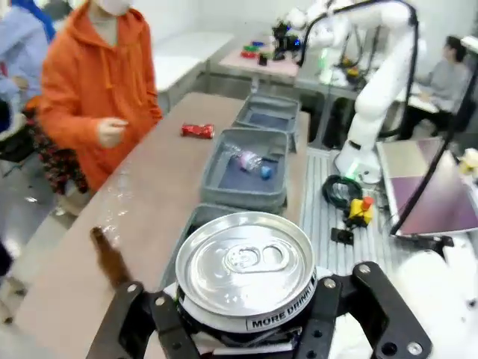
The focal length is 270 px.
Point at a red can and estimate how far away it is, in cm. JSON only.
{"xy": [203, 131], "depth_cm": 96.4}
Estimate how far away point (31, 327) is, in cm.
41.1
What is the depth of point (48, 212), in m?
1.65
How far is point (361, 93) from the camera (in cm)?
85.8
